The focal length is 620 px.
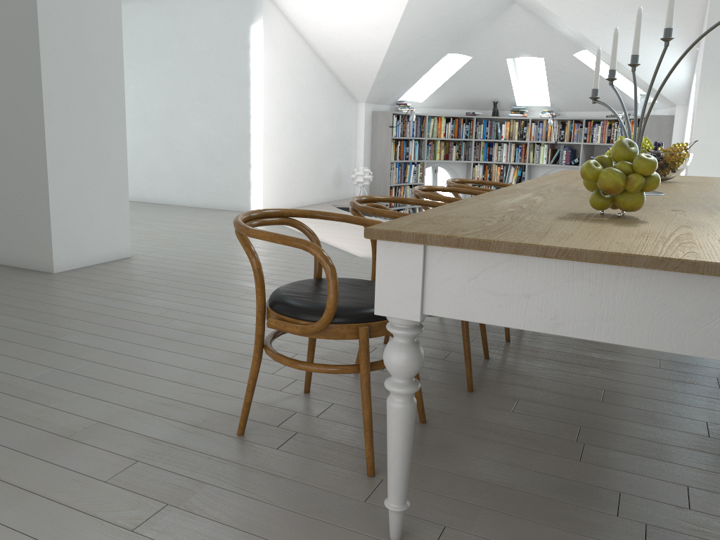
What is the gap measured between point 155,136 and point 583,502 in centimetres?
758

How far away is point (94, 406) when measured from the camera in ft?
7.43

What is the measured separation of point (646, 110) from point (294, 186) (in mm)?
5142

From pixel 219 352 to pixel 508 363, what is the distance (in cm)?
132

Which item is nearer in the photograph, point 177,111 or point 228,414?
point 228,414

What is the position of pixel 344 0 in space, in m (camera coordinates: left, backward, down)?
(0.18, -7.09, -2.86)

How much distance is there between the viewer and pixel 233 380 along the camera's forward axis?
8.33 ft

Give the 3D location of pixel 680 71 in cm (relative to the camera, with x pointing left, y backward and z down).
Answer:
(-367, -712, -206)

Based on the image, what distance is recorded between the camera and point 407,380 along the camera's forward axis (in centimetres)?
147

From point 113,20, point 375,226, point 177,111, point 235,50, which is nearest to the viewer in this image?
point 375,226

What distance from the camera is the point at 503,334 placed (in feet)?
10.7

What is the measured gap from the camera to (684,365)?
2.87 metres

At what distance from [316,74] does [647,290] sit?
25.6 feet

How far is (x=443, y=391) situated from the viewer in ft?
8.17

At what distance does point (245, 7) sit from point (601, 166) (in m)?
6.52

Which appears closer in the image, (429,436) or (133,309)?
(429,436)

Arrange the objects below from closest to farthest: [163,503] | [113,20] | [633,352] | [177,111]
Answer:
[163,503] < [633,352] < [113,20] < [177,111]

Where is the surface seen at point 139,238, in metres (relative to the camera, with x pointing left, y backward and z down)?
(2.01, -5.70, -0.12)

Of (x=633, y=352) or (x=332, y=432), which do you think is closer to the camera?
(x=332, y=432)

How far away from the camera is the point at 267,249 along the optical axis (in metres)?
5.34

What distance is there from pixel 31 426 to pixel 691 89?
761 centimetres

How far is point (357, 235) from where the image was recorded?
622cm

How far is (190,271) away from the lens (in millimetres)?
4445
